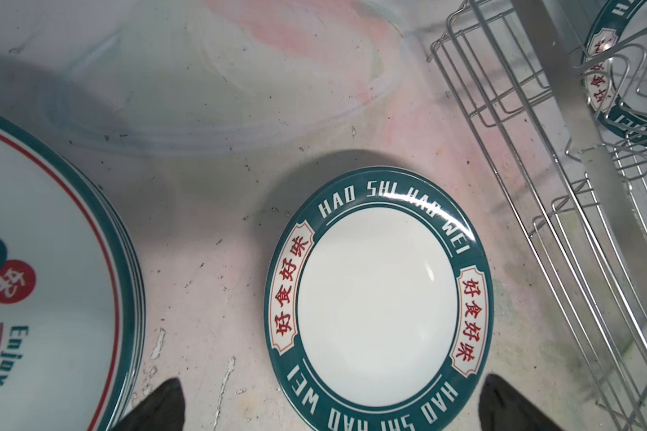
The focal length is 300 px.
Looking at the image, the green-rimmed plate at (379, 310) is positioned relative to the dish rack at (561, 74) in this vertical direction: down.
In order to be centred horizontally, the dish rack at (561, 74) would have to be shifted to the left.
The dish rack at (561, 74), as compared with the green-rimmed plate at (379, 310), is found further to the right in the image.
